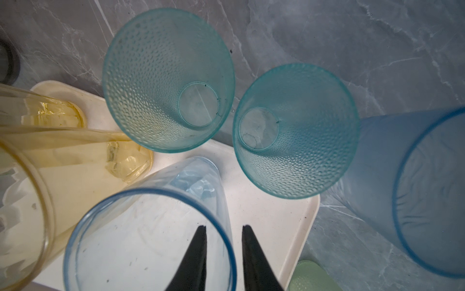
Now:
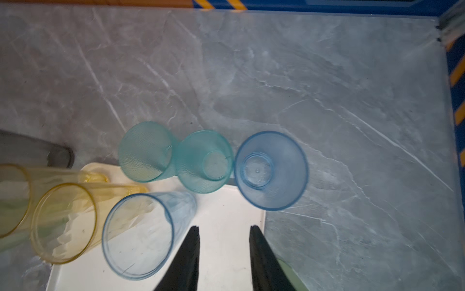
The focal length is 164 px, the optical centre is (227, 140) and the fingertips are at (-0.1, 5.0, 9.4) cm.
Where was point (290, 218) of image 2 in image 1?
[341, 219]
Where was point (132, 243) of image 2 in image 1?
[128, 247]
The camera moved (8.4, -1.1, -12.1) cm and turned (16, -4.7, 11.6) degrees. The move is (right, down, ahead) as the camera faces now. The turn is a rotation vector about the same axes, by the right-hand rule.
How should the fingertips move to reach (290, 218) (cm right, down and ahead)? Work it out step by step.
Same point in image 1: (341, 219)
Lens distortion: small
Corrected for the turn = (341, 219) rotated by (-16, 4.7, -11.6) degrees = (410, 260)
Parallax in x = 410 − 290 = 120 px
Pixels from centre = 410 − 227 = 183 px
Depth = (focal length × move right − pixels from centre × move ahead) / parallax = (164 × 8.4 − 183 × (-12.1)) / 120 = (1377.6 − (-2214.3)) / 120 = 3591.9 / 120 = 29.9 cm
Right of the camera ≈ 11.6 cm
Down from the camera ≈ 13.3 cm
From the fingertips = (right, down, depth) − fingertips = (11.6, 13.3, 29.9) − (-0.1, 5.0, 9.4) = (11.7, 8.3, 20.5) cm
If I closed now, would that point be between the fingertips? no
